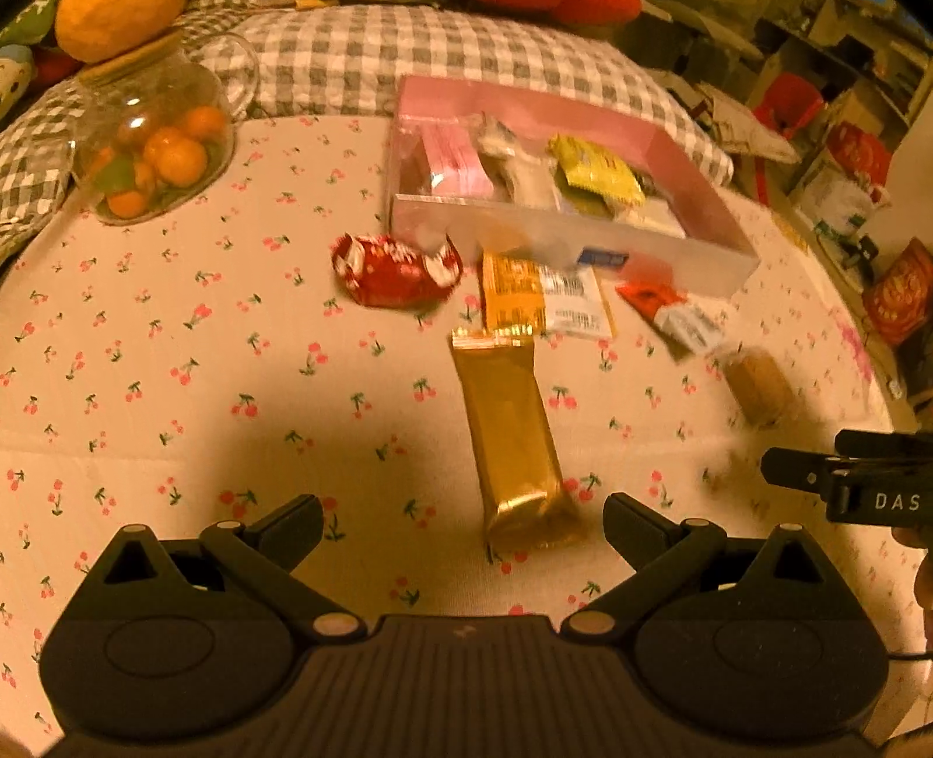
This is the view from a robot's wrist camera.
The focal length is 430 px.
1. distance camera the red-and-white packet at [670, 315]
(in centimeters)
Approximately 23.2 centimeters.
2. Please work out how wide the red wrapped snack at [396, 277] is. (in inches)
Approximately 1.4 inches.
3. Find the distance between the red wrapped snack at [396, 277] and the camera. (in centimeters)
Approximately 20.1 centimeters.
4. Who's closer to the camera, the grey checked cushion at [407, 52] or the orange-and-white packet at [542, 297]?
The orange-and-white packet.
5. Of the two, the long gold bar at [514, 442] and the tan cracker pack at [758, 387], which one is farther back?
The tan cracker pack.
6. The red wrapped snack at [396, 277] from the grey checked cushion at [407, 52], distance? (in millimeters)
Approximately 269 millimeters.
